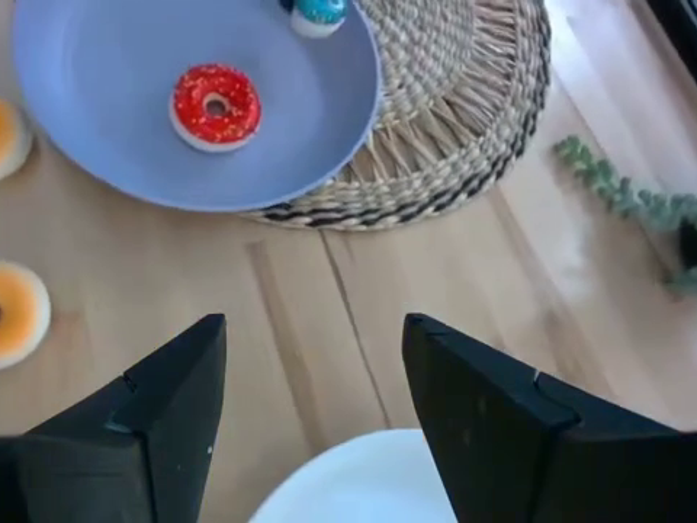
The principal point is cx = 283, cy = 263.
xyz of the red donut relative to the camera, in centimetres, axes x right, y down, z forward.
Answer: -3.5, -8.5, 25.5
